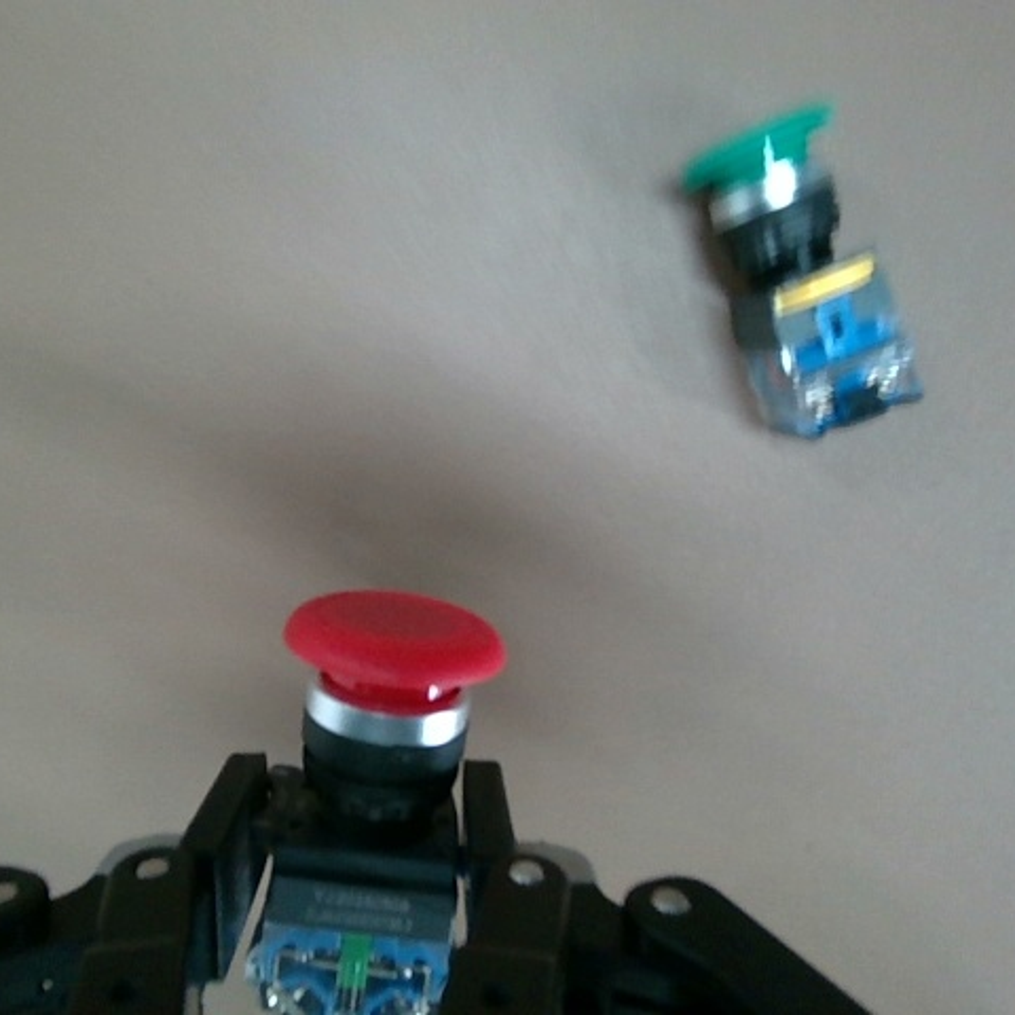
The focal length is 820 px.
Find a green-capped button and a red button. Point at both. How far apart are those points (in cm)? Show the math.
Green-capped button: pixel (734, 163), depth ≈ 20.6 cm
Red button: pixel (396, 654), depth ≈ 13.8 cm
Offset in the image plane ≈ 14.0 cm
Depth offset = 20.6 − 13.8 = 6.8 cm
Distance = √(offset in the image plane² + depth offset²) = √(14.0² + 6.8²) = 15.6 cm
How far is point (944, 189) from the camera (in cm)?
22.7
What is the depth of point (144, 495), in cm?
26.1
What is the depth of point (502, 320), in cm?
24.2
